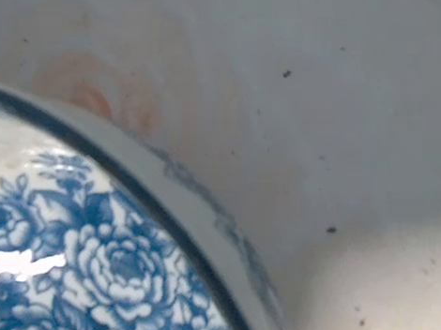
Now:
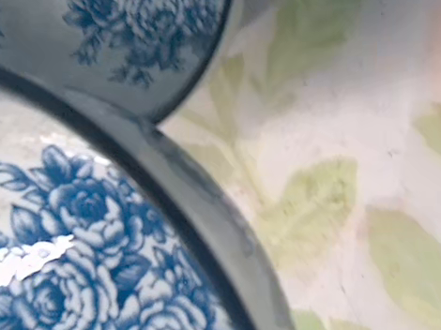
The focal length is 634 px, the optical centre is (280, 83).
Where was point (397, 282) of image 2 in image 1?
out of view
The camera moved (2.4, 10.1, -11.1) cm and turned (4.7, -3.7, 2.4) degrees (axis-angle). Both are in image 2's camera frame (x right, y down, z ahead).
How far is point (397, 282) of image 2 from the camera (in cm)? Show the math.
Match in image 1: out of view, so can't triangulate
Depth by eye ≈ 23.2 cm
